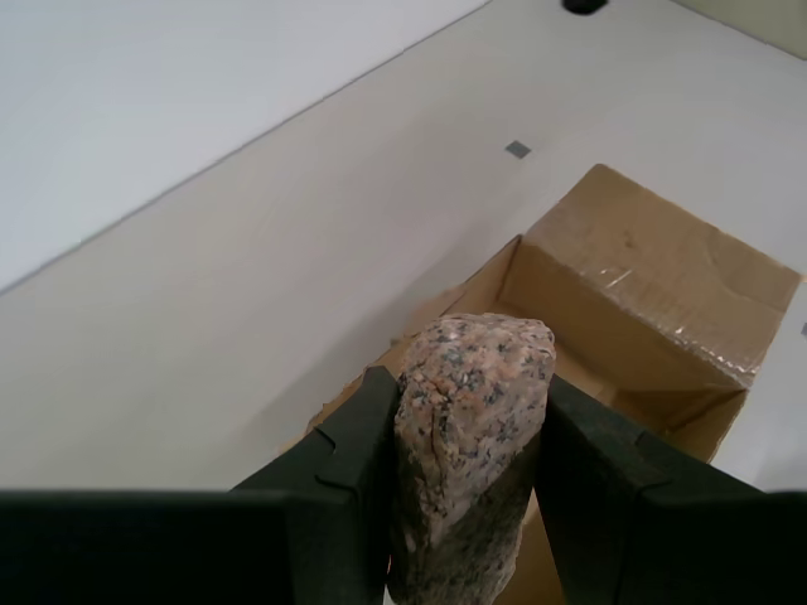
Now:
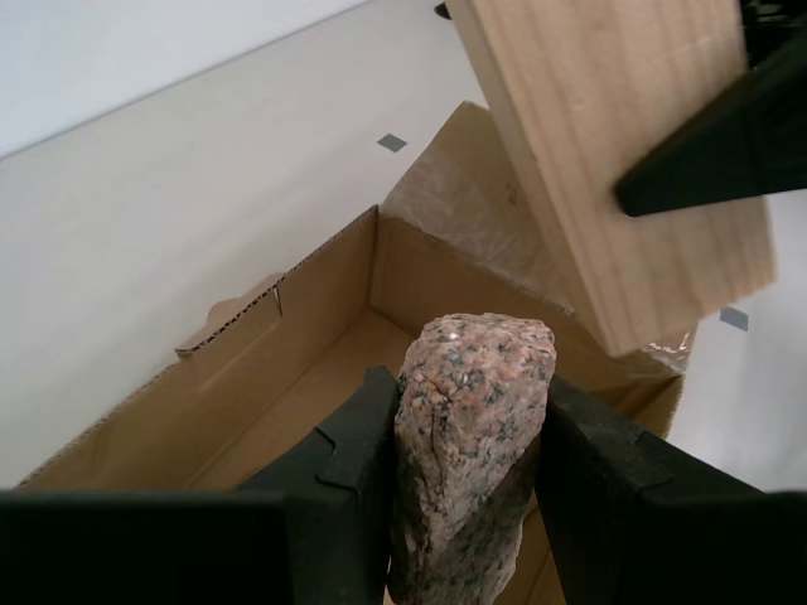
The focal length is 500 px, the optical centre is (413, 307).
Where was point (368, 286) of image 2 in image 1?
[501, 288]
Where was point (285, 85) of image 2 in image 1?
[426, 90]
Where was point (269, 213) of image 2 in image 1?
[417, 214]
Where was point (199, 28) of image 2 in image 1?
[360, 43]
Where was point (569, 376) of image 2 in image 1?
[656, 376]
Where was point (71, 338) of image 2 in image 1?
[282, 310]
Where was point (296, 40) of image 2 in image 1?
[434, 43]
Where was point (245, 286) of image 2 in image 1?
[401, 277]
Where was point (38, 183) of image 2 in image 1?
[245, 182]
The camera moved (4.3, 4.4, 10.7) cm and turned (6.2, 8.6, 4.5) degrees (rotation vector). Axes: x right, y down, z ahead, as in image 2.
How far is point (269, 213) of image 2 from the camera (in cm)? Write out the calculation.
Same point in image 1: (417, 214)
Lens distortion: small
With the camera's turn undone = (417, 214) rotated by (-6.2, -8.6, -4.5) degrees = (337, 271)
Disparity in x = 337 - 269 = 68 px
Pixels from centre = 337 - 413 = -76 px
Depth = (focal length * move right - pixels from centre * move ahead) / disparity = (500 * 4.3 - (-76) * 10.7) / 68 = (2150 - (-813.2)) / 68 = 2963.2 / 68 = 43.6 cm
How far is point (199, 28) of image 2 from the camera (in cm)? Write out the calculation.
Same point in image 1: (360, 43)
Lens distortion: small
With the camera's turn undone = (360, 43) rotated by (-6.2, -8.6, -4.5) degrees = (269, 110)
Disparity in y = 110 - 28 = 82 px
Pixels from centre = 110 - 307 = -197 px
Depth = (focal length * move down - pixels from centre * move ahead) / disparity = (500 * 4.4 - (-197) * 10.7) / 82 = (2200 - (-2107.9)) / 82 = 4307.9 / 82 = 52.5 cm
